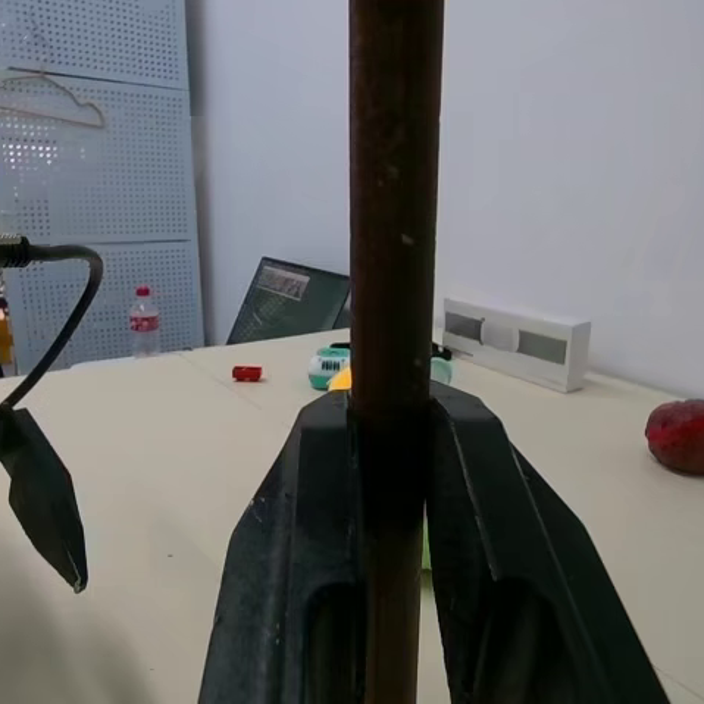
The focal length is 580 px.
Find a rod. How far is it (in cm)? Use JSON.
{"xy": [396, 34], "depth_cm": 6.9}
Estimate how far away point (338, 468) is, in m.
0.069
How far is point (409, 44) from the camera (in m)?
0.069
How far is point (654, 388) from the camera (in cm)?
67.6
